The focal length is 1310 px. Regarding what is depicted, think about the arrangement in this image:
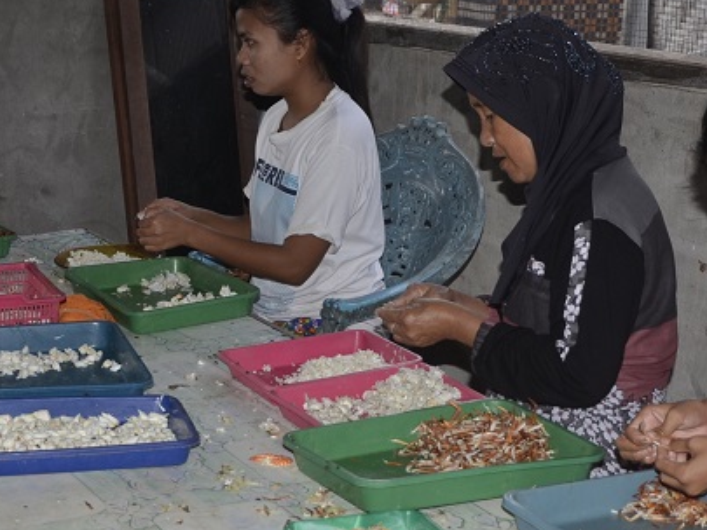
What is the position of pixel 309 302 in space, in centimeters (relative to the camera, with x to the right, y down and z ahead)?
(-15, 13, 457)

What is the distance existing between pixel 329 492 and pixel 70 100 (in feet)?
14.6

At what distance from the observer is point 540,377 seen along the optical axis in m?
3.34

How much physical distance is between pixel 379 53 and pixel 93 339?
3146 mm

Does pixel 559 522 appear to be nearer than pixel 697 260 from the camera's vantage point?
Yes

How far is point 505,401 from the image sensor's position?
10.0ft

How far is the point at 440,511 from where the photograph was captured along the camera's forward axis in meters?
2.58

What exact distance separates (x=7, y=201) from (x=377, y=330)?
9.98 ft

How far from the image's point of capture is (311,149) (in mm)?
4602

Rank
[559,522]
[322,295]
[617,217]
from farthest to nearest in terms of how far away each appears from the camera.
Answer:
[322,295]
[617,217]
[559,522]

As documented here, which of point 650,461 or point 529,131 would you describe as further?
point 529,131

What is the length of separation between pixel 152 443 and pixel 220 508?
0.26m

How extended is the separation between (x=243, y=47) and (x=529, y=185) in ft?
4.84

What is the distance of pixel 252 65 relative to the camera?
4658 millimetres

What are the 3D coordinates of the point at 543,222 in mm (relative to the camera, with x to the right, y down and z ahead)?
(497, -109, 3544)

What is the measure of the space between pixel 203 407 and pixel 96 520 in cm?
71

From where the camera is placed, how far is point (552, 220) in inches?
138

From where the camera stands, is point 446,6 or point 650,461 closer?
point 650,461

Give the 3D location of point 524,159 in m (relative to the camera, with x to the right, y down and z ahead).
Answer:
(0.45, -0.27, 3.56)

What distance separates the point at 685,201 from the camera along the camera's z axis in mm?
4735

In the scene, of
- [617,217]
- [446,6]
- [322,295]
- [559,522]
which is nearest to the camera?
[559,522]

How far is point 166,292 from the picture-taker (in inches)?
163

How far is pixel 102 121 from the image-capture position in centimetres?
683
